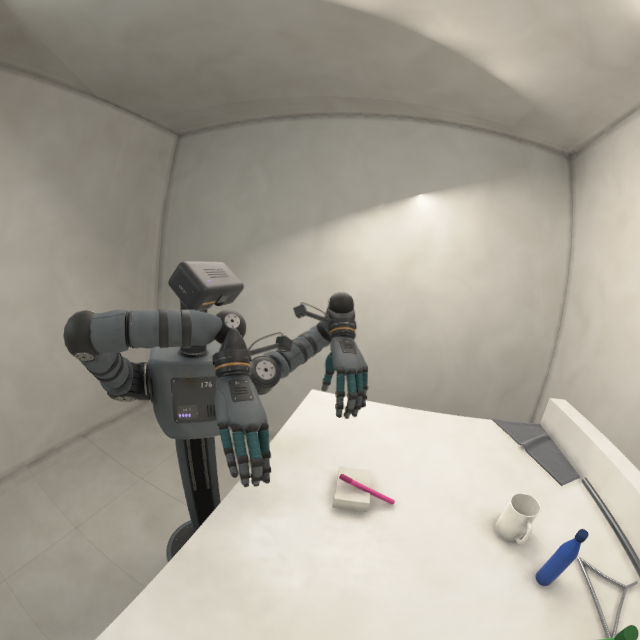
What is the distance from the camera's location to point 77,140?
3.758ft

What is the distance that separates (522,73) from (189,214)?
2518mm

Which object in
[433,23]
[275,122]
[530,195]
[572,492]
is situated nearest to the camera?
[572,492]

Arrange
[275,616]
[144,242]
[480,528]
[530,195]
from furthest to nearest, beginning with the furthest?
1. [144,242]
2. [530,195]
3. [480,528]
4. [275,616]

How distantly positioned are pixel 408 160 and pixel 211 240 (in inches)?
62.49

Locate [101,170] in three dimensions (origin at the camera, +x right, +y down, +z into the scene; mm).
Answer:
(-1588, -1086, 1437)

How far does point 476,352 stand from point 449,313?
1.097 feet

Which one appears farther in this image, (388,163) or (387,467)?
(388,163)

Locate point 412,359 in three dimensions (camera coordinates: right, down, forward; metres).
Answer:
(0.622, 0.266, 1.835)

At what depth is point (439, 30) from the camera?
0.684m

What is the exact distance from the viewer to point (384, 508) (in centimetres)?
59.1

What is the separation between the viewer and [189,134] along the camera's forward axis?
2.018 metres

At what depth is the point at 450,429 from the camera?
0.992 metres

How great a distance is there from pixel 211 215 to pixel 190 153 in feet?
2.269

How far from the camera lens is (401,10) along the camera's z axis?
0.620 m

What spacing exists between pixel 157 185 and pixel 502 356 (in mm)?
3051

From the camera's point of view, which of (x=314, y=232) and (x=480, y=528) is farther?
(x=314, y=232)

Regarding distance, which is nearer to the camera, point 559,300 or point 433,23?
point 433,23

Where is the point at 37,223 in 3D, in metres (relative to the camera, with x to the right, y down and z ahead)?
(-1.760, -0.601, 1.072)

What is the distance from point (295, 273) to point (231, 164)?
1056 mm

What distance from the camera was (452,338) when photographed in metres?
1.742

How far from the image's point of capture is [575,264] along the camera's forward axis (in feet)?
4.405

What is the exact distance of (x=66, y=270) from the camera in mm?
1378
